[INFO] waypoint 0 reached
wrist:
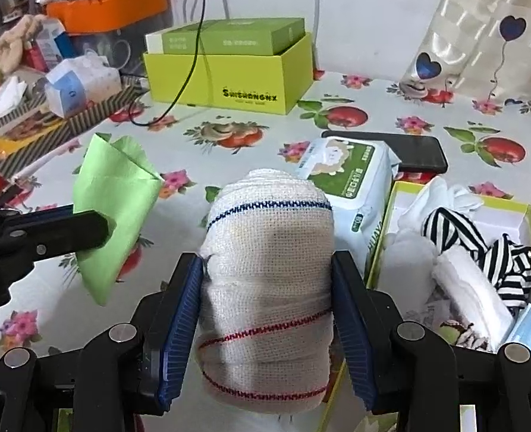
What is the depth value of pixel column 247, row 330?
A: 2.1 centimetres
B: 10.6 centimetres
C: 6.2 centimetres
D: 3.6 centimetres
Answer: B
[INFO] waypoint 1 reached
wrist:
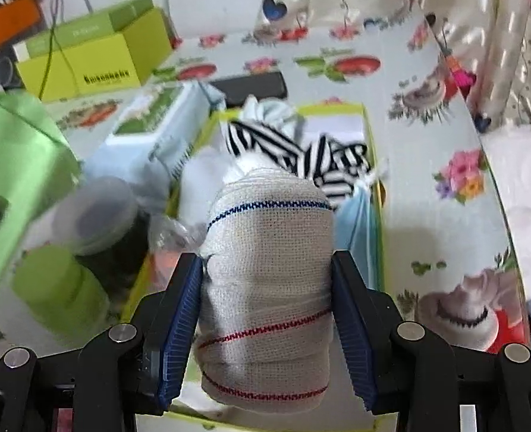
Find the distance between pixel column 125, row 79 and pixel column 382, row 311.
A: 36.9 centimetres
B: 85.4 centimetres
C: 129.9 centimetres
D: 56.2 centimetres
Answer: D
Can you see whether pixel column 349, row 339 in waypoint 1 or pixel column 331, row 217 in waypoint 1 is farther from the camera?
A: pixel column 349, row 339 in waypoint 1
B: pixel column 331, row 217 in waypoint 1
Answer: B
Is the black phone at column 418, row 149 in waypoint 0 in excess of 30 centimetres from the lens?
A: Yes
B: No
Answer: A
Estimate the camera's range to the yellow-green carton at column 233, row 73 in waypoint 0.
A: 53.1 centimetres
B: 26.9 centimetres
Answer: A
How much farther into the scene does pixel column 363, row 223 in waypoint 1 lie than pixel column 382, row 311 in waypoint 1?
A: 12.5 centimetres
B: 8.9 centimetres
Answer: A
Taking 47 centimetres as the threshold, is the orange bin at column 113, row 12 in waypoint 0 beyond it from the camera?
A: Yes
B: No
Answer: A
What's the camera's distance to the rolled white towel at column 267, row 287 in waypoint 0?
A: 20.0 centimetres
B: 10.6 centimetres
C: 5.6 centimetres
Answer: B
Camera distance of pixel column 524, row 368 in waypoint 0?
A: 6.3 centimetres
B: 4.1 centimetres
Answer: A
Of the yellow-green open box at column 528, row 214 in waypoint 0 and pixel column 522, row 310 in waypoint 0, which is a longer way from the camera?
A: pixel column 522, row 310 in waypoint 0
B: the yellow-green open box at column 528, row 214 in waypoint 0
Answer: B
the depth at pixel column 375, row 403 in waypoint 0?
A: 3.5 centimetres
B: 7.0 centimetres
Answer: B
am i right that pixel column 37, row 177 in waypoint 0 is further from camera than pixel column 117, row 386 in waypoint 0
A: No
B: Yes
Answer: B
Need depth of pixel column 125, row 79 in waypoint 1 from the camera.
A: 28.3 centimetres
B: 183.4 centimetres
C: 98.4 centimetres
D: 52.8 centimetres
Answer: D
